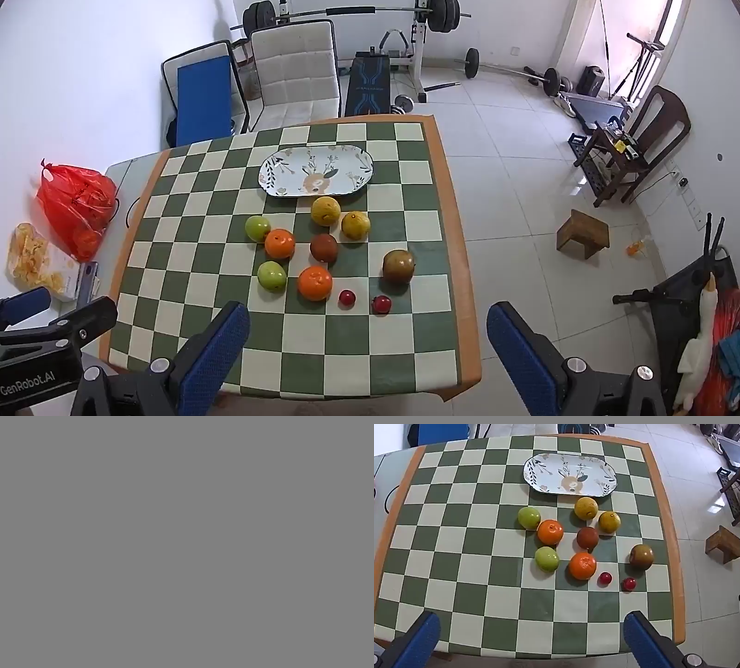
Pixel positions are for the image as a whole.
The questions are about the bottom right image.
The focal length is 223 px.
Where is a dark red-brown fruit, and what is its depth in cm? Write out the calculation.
Pixel: (588, 537)
Endpoints: (578, 530), (596, 545)
Size in pixels = √((596 - 578)² + (545 - 530)²) = 23 px
True size ≈ 5.5 cm
Distance = focal length × true size / size in pixels = 223 × 5.5 / 23 = 53.3 cm
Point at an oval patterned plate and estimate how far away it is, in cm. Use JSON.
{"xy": [596, 482], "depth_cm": 62.4}
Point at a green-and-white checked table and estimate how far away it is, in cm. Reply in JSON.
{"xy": [464, 591], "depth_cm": 51.4}
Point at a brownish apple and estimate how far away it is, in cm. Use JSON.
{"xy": [641, 556], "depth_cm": 49.0}
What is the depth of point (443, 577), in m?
0.528
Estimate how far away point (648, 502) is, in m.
0.608
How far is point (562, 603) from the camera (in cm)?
50.1
